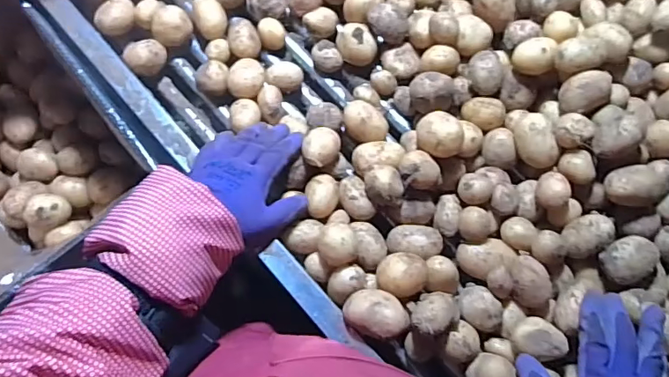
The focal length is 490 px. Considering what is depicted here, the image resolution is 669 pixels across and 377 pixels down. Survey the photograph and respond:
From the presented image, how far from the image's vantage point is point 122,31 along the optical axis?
0.59m

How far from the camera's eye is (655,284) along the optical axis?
495mm

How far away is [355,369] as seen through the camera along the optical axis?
394mm

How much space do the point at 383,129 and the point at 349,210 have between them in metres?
0.10

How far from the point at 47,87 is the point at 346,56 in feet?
1.52

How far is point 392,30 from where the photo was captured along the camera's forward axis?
57.7cm

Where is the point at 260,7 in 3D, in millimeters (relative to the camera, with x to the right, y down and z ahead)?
(-91, -223, 608)

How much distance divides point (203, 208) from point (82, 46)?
10.95 inches

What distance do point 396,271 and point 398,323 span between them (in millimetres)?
52

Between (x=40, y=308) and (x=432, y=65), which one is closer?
(x=40, y=308)

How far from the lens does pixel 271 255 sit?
49.6cm

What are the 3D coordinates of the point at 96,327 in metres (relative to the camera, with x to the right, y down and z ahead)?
(-0.165, 0.096, 0.341)

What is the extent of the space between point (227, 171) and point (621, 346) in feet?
1.31

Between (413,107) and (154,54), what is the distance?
310 mm

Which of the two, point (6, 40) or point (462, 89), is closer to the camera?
point (462, 89)

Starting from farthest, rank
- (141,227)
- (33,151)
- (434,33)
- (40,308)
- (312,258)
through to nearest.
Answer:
(33,151)
(434,33)
(312,258)
(141,227)
(40,308)

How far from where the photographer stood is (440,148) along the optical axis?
0.51 metres

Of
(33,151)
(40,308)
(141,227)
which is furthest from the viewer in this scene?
(33,151)

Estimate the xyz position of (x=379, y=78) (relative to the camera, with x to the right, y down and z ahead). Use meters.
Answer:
(0.054, -0.131, 0.591)

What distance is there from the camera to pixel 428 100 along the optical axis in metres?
0.54

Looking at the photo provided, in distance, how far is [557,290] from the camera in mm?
511

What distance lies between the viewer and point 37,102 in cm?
70.8

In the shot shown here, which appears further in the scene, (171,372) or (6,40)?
(6,40)
